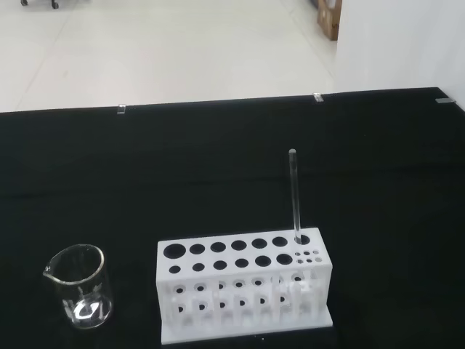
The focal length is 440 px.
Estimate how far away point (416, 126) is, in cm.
102.5
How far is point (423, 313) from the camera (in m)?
0.62
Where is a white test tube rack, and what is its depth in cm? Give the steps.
Pixel: (244, 286)
Edge pixels: (158, 293), (330, 277)
Span in the image = sqrt((330 - 158)^2 + (293 - 277)^2) = 173 px
Real span ≈ 22.7 cm
Depth = focal length * real span / span in the image = 440 * 22.7 / 173 = 57.7 cm
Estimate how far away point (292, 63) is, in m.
3.12
